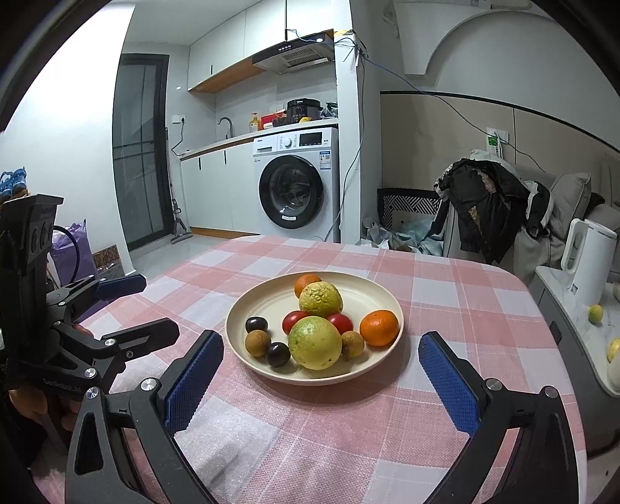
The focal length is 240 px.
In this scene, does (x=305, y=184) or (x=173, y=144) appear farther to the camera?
(x=173, y=144)

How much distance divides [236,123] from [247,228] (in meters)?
1.42

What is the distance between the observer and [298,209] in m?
1.59

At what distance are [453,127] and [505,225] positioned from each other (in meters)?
1.07

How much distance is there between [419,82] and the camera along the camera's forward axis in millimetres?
1306

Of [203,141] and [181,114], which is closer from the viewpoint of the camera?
[181,114]

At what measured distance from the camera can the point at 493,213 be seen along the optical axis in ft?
2.47

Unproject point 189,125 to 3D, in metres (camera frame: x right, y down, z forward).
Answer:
(-1.602, -1.744, 2.171)

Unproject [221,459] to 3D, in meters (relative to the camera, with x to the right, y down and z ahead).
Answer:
(-0.074, 0.142, 0.122)

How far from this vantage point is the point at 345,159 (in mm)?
1311

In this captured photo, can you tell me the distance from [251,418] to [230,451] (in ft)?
0.12

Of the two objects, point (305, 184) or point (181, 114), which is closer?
point (305, 184)

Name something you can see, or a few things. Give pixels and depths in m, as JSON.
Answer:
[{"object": "plate", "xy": [248, 310], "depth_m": 0.290}]

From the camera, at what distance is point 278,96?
77.33 inches

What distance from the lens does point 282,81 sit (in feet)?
6.13

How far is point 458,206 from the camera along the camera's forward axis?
855 mm

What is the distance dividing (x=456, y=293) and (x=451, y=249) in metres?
0.77

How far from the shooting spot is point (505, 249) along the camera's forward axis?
800 millimetres
